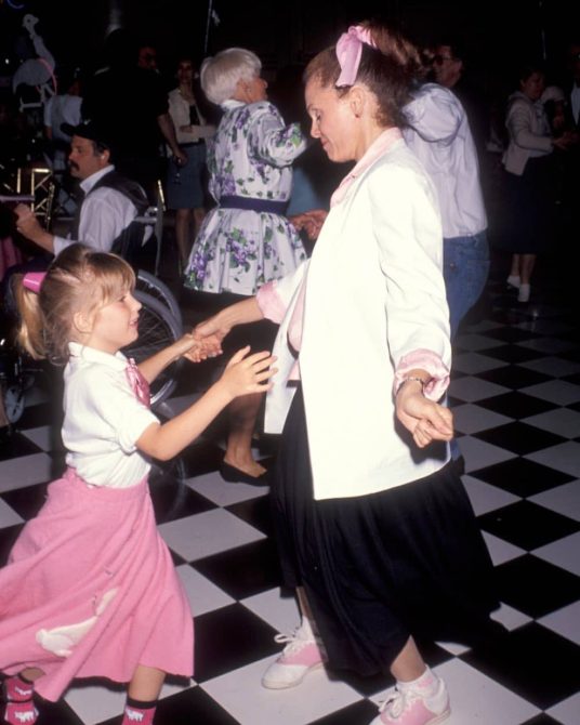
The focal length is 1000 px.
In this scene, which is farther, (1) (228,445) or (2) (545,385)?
(2) (545,385)

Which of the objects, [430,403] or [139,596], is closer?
[430,403]

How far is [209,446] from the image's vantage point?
3920 millimetres

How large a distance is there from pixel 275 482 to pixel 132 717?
1.85 feet

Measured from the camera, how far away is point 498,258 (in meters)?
7.85

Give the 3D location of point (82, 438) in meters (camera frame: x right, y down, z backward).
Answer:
(-0.42, 0.15, -2.01)

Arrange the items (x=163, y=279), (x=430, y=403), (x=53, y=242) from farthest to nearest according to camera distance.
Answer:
1. (x=163, y=279)
2. (x=53, y=242)
3. (x=430, y=403)

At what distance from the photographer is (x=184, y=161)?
736 centimetres

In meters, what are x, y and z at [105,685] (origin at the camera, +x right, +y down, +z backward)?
(-0.43, 0.76, -2.35)

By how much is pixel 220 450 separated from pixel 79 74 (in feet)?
27.2

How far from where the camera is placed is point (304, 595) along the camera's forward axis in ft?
7.63

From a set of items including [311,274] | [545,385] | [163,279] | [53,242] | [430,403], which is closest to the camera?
[430,403]

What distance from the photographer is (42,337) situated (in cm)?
211

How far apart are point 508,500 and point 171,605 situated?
1682 millimetres

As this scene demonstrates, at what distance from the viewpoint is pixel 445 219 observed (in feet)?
11.1

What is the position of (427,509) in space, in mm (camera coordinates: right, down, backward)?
(274, 291, -1992)

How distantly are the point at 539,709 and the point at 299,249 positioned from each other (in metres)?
1.86

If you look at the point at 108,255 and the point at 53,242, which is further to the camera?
the point at 53,242

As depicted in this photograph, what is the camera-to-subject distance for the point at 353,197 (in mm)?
1854

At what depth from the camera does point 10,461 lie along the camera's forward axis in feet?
12.2

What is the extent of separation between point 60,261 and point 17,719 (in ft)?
3.27

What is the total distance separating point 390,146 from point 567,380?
10.5ft

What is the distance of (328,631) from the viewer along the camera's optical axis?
6.75ft
